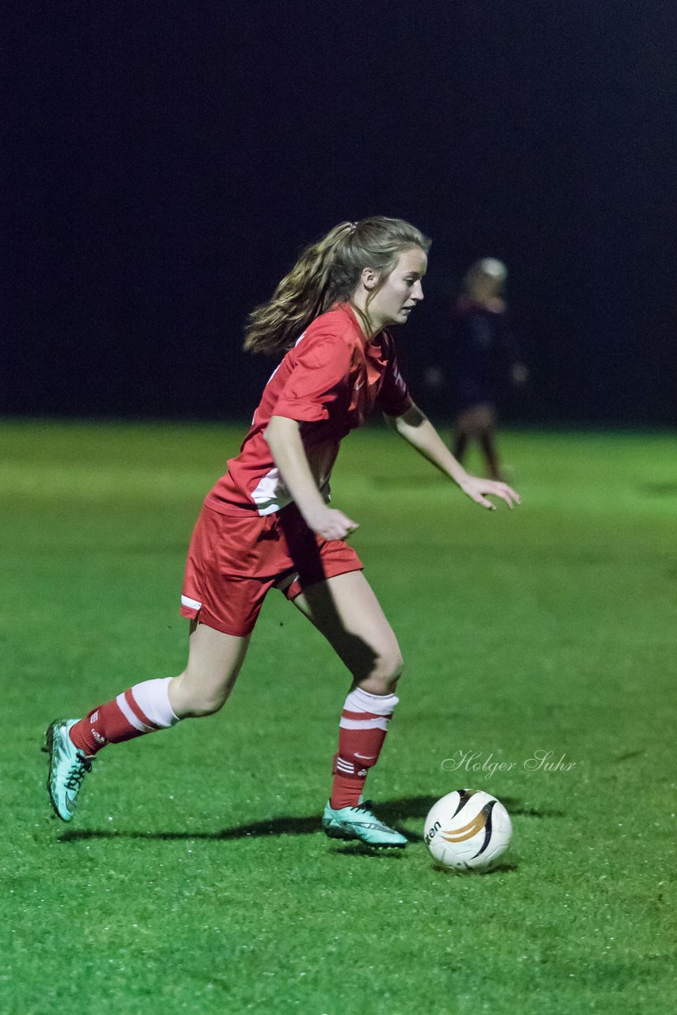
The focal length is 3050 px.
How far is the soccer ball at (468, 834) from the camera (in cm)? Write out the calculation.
Endpoints: (423, 829), (512, 829)
Physical size ≈ 25.2 cm
Apparent size = 512 − 423 = 89 px
Distance from the camera = focal length × physical size / apparent size = 3050 × 25.2 / 89 = 863.6 cm
